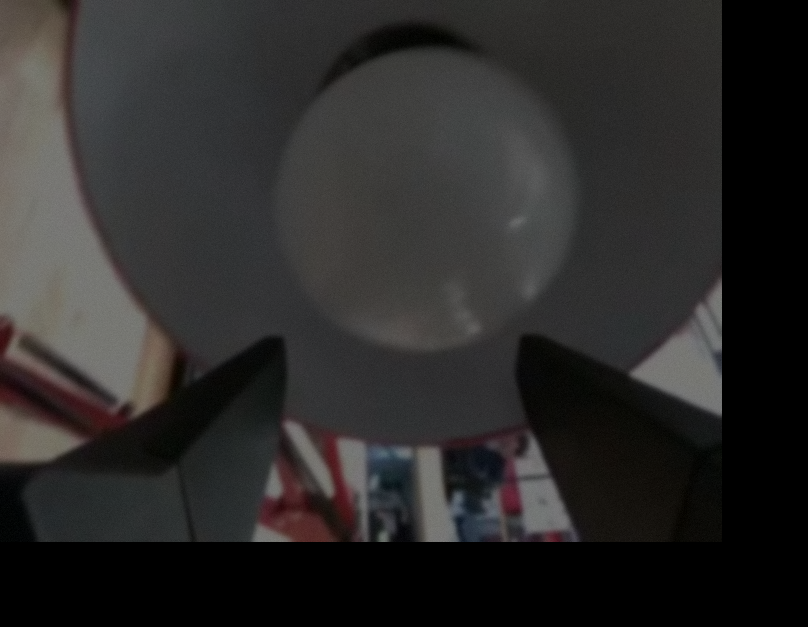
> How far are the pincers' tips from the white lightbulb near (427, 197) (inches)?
1.4
